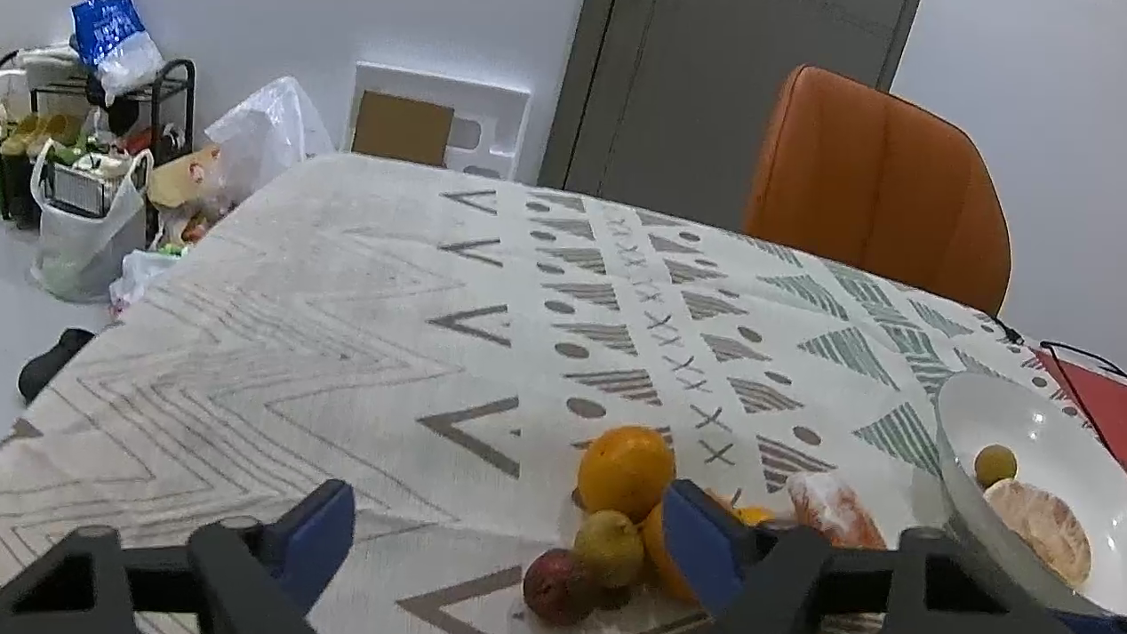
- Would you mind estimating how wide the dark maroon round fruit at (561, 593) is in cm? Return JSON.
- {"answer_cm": 2.1}
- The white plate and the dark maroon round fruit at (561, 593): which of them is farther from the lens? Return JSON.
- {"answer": "white plate"}
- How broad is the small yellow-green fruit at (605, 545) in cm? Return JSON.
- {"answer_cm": 2.3}
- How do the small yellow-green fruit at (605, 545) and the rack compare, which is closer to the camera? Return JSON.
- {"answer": "small yellow-green fruit"}
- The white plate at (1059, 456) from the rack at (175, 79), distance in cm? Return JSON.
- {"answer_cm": 192.9}
